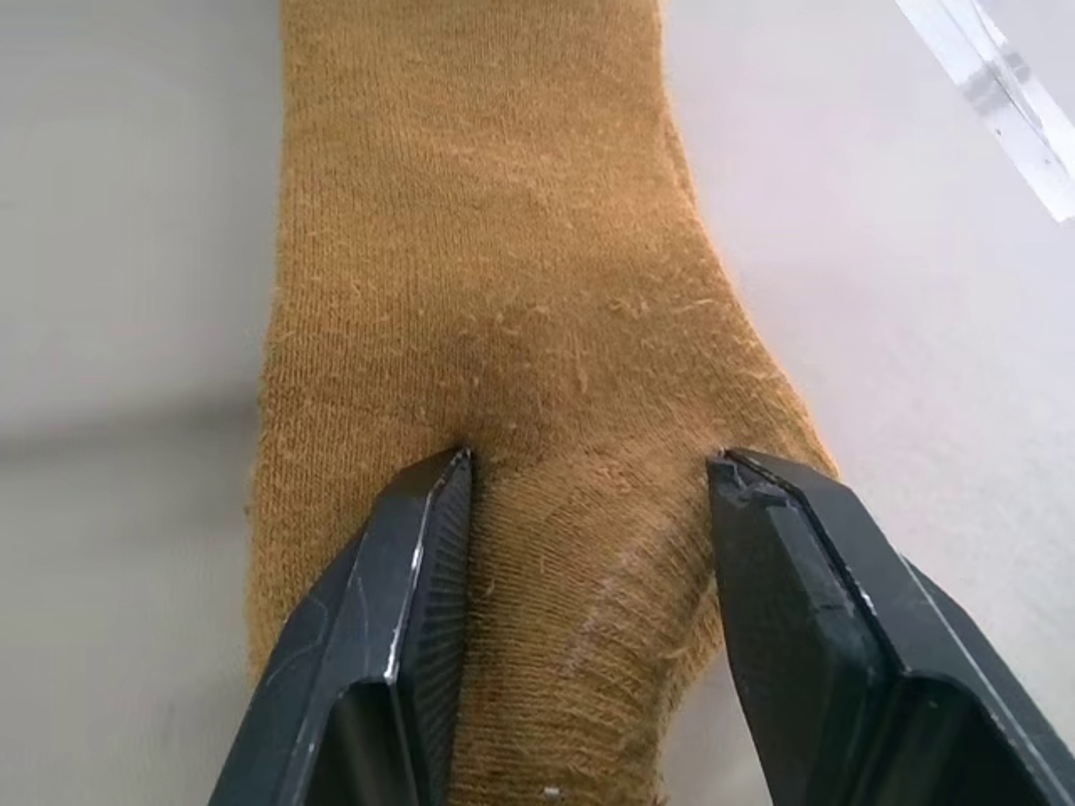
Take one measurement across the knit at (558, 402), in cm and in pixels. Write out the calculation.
Actual span ≈ 8.5 cm
Edge pixels: (262, 386), (807, 416)
Span in pixels = √((807 - 262)² + (416 - 386)²) = 546 px
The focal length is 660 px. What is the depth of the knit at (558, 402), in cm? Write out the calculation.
Distance from the camera = focal length · actual span / span in pixels = 660 · 8.5 / 546 = 10.3 cm
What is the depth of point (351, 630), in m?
0.061
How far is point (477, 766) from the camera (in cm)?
7.8
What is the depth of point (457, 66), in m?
0.116
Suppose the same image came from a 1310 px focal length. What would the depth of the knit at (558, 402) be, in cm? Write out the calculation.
Distance from the camera = focal length · actual span / span in pixels = 1310 · 8.5 / 546 = 20.4 cm
